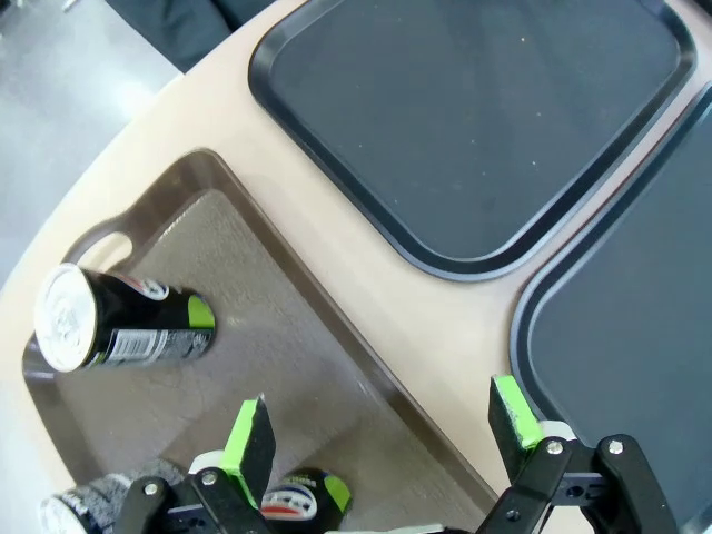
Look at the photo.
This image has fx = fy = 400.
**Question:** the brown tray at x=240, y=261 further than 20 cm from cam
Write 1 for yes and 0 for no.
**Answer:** 1

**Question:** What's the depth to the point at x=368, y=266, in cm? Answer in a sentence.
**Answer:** The distance from the camera to the point at x=368, y=266 is 25.6 cm.

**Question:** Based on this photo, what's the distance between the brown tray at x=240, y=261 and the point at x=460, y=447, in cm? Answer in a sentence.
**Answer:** The actual distance between the brown tray at x=240, y=261 and the point at x=460, y=447 is close to 19.1 cm.

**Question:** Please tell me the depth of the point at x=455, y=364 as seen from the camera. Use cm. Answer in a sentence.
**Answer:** The point at x=455, y=364 appears at a camera distance of 24.3 cm.

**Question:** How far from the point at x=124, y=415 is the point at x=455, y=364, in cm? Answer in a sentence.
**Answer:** The segment joining the point at x=455, y=364 and the point at x=124, y=415 has a length of 25.7 cm.

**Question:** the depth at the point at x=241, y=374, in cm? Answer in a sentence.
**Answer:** Seen from the camera, the point at x=241, y=374 lies at a depth of 25.9 cm.

